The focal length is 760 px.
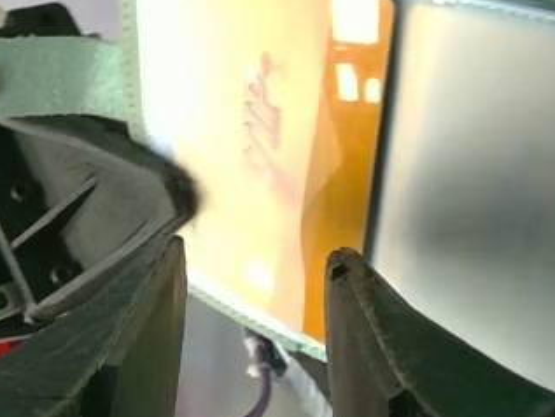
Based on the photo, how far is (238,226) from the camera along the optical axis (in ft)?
0.599

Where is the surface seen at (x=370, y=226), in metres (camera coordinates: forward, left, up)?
(0.151, -0.018, -0.004)

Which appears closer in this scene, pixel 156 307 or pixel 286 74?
pixel 156 307

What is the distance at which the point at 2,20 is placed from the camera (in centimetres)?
26.8

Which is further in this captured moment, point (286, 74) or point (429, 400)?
point (286, 74)

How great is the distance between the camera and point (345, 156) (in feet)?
0.492

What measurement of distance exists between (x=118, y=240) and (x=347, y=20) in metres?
0.102

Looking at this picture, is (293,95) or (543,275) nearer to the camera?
(543,275)

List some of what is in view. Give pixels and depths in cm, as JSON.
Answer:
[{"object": "orange card", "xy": [272, 118], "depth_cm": 16.1}]

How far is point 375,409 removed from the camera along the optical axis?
0.079 meters

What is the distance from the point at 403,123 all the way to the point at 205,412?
21.86 inches

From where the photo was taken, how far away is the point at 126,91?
18.9cm

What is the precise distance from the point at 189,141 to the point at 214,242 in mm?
27

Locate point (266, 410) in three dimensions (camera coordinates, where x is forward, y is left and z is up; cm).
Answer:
(52.3, 0.7, -13.7)

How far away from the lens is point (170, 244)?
145mm

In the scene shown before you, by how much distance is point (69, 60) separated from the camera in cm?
19.3

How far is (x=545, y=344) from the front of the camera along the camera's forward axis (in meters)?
0.131

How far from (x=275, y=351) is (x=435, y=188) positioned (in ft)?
1.210
